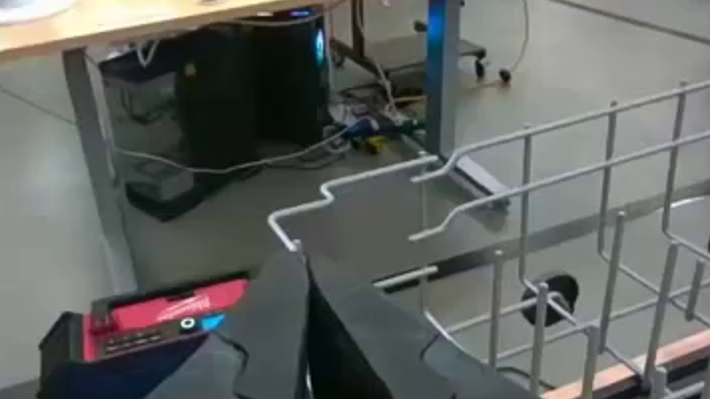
Query: quick check: the spot at (212, 112) or the spot at (419, 98) closer to cam?
A. the spot at (212, 112)
B. the spot at (419, 98)
Result: A
Query: How much larger is the depth of the spot at (577, 36) than that of the spot at (166, 312)?
A. 7.7 ft
B. 31.7 ft
C. 64.2 ft
D. 15.6 ft
Result: A
Query: Okay, the spot at (355, 298) versus the spot at (244, 250): which one's closer to the camera?
A. the spot at (244, 250)
B. the spot at (355, 298)
Result: B
Query: Along the viewing direction, how far away is the spot at (274, 202)?
A. 4.6 ft
B. 7.2 ft
Result: B
Query: How distant is the spot at (166, 312) from the spot at (577, 36)?
A. 4.6 ft
B. 1.0 ft
C. 9.7 ft
D. 2.2 ft
Result: C
